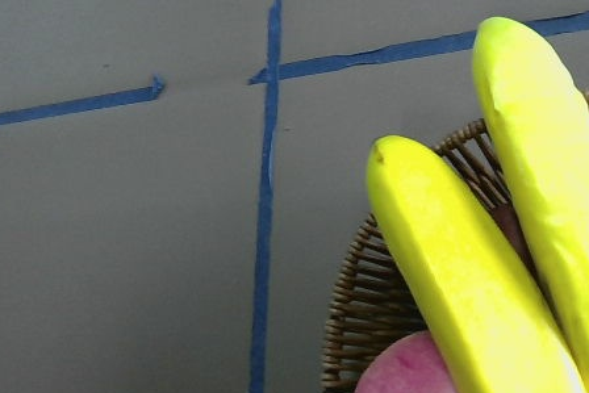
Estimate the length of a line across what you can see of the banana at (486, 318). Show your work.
True size ≈ 3.8 cm
Endpoints: (435, 341), (540, 295)
Apparent size = sqrt((540 - 435)^2 + (341 - 295)^2) = 115 px
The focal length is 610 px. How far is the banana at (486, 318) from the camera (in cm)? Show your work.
Depth = focal length * true size / apparent size = 610 * 3.8 / 115 = 20.2 cm
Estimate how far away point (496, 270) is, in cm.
20.6
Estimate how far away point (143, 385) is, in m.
0.38
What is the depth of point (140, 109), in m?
0.42
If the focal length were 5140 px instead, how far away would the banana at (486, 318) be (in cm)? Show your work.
Depth = focal length * true size / apparent size = 5140 * 3.8 / 115 = 169.8 cm
